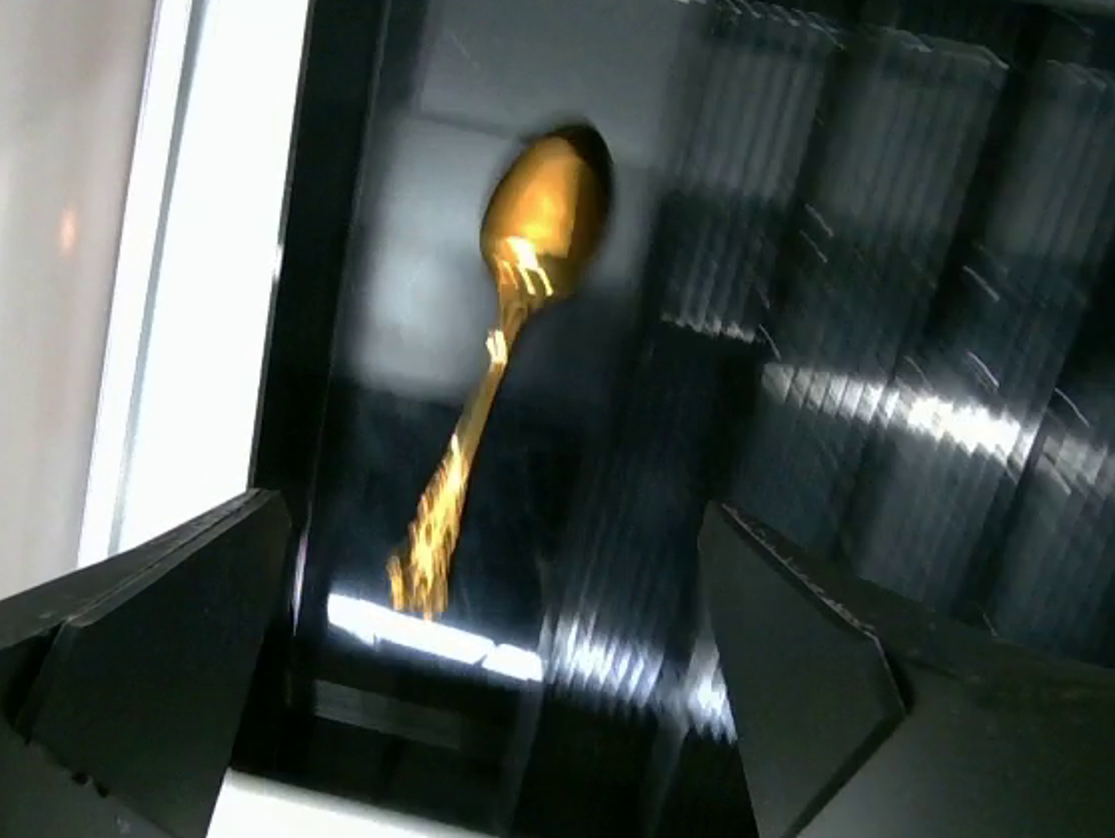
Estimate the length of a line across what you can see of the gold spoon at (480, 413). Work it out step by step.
Physical size ≈ 16.1 cm
Edges: (415, 611), (577, 125)
Size in pixels = √((577 - 415)² + (611 - 125)²) = 512 px
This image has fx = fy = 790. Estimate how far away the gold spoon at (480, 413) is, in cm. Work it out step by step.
Distance from the camera = focal length · physical size / size in pixels = 790 · 16.1 / 512 = 24.8 cm
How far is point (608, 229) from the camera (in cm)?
22.8
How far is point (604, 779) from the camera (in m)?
0.264
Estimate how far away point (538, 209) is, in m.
0.226
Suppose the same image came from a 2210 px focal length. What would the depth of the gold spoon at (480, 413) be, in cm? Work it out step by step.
Distance from the camera = focal length · physical size / size in pixels = 2210 · 16.1 / 512 = 69.5 cm
